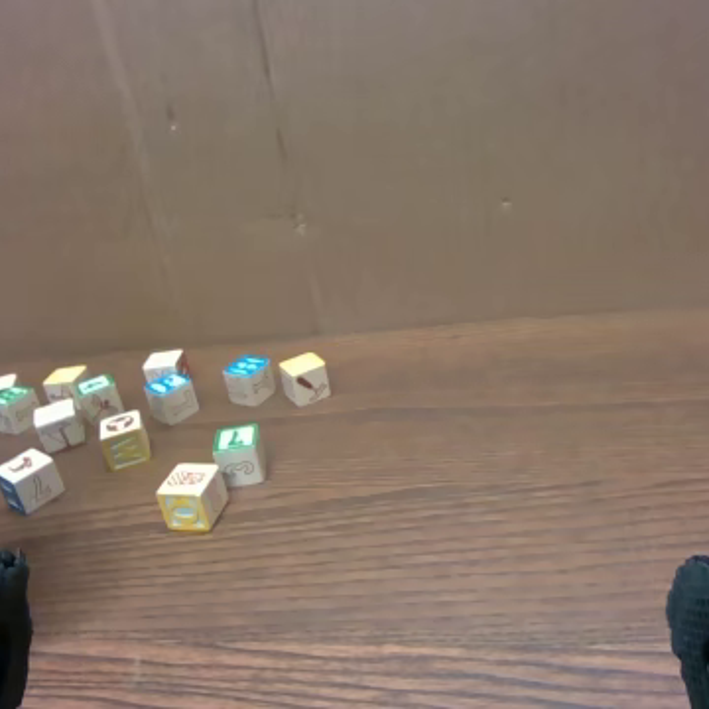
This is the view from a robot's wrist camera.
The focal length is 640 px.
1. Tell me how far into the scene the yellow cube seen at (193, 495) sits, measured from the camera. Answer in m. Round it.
0.39 metres.
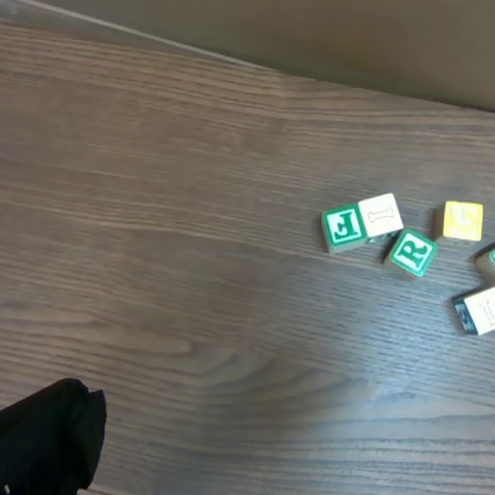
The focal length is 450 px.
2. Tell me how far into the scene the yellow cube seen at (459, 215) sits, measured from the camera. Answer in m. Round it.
0.36 metres.
